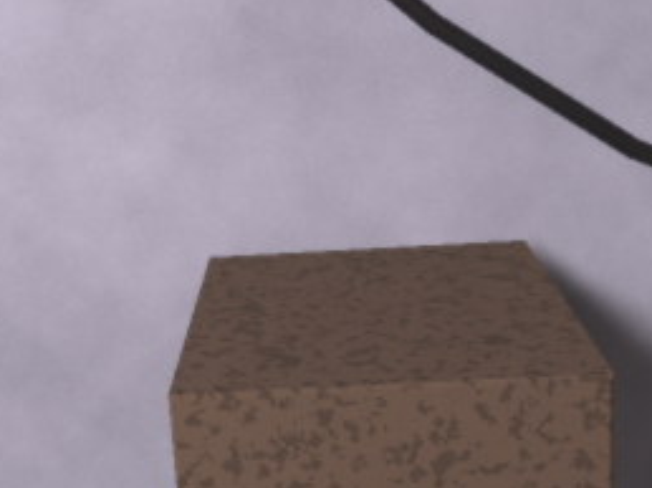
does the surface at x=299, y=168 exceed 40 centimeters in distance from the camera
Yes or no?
no
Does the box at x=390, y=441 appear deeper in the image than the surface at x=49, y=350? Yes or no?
no
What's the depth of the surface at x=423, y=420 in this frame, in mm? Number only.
230
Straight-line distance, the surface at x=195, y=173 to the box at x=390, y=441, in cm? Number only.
11.3
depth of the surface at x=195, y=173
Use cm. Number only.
31.7
